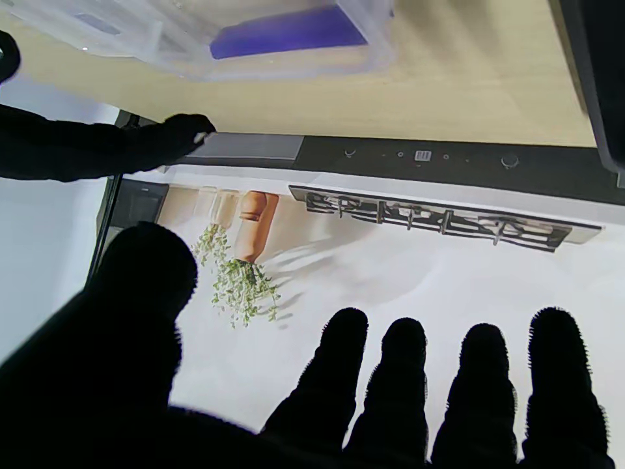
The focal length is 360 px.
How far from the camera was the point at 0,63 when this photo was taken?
0.202m

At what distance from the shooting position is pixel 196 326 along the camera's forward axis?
0.767 meters

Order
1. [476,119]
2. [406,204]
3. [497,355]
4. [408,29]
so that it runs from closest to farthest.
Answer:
[497,355] → [408,29] → [476,119] → [406,204]

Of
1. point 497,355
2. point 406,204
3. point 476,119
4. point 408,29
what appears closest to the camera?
point 497,355

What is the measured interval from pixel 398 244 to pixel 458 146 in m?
0.174

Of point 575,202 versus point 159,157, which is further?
point 575,202

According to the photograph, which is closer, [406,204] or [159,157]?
[159,157]

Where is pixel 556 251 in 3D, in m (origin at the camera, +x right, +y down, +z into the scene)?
(0.316, 0.022, 0.429)

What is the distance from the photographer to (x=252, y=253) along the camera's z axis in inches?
28.20

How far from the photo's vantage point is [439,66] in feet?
1.015

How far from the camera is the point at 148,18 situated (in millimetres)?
329

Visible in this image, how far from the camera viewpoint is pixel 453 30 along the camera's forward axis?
0.834 feet

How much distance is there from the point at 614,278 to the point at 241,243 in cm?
61.1

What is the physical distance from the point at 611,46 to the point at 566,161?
30.8 centimetres

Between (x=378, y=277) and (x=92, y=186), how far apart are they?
35.90 inches

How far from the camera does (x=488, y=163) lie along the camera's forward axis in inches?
19.26

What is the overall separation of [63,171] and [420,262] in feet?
1.430

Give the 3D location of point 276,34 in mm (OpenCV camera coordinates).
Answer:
(-27, -151, 274)

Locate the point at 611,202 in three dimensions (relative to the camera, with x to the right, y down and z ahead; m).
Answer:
(0.371, -0.039, 0.402)

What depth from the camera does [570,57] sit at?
24.4 centimetres

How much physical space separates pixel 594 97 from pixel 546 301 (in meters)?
0.321

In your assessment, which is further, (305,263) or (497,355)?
(305,263)

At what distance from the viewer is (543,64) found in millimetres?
261
